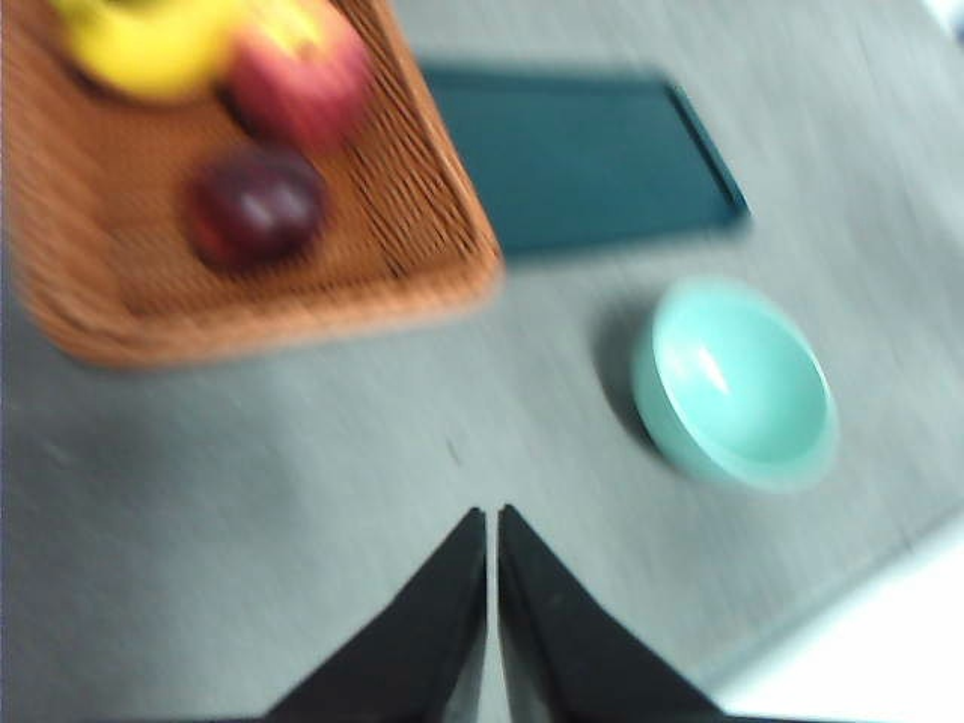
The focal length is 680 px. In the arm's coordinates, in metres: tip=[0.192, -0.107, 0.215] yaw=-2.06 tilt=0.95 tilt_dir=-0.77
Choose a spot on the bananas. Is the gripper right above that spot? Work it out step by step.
Bananas: pixel (146, 44)
Going straight down, the gripper lands at: (322, 667)
Gap right in the picture: about -0.121 m
Gap up in the picture: about 0.251 m
Picture right, in the arm's axes = (cos(yaw), sin(yaw)) = (cos(-2.06), sin(-2.06)) = (-0.470, -0.883)
Picture up, in the arm's axes = (-sin(yaw), cos(yaw)) = (0.883, -0.470)
Move = gap right * picture right + gap up * picture up = -0.121 * (-0.470, -0.883) + 0.251 * (0.883, -0.470) = (0.279, -0.011) m
New position = tip + move = (0.192, -0.107) + (0.279, -0.011) = (0.471, -0.118) m
Length of the move = sqrt(0.279^2 + (-0.011)^2) = 0.279 m
Lined up (within 0.02 m)? 0.279 >= 0.02, so no
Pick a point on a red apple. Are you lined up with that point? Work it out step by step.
Red apple: pixel (298, 80)
Going straight down, the gripper lands at: (322, 667)
Gap right in the picture: about -0.053 m
Gap up in the picture: about 0.244 m
Picture right, in the arm's axes = (cos(yaw), sin(yaw)) = (cos(-2.06), sin(-2.06)) = (-0.470, -0.883)
Picture up, in the arm's axes = (-sin(yaw), cos(yaw)) = (0.883, -0.470)
Move = gap right * picture right + gap up * picture up = -0.053 * (-0.470, -0.883) + 0.244 * (0.883, -0.470) = (0.240, -0.068) m
New position = tip + move = (0.192, -0.107) + (0.240, -0.068) = (0.432, -0.175) m
Length of the move = sqrt(0.240^2 + (-0.068)^2) = 0.249 m
Lined up (within 0.02 m)? 0.249 >= 0.02, so no
